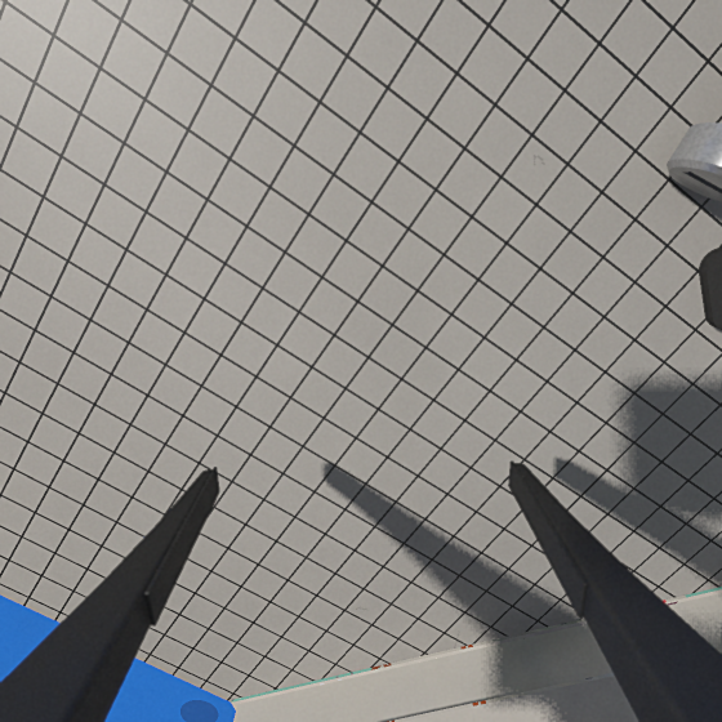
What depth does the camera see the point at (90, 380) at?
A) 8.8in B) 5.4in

B) 5.4in

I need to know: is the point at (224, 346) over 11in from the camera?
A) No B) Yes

A) No

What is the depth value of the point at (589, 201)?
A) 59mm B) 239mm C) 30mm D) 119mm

D) 119mm

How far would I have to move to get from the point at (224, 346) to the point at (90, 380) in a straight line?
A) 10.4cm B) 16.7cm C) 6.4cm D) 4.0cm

D) 4.0cm

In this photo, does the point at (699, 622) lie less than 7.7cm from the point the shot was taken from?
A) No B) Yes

A) No

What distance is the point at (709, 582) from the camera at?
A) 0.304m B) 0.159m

B) 0.159m

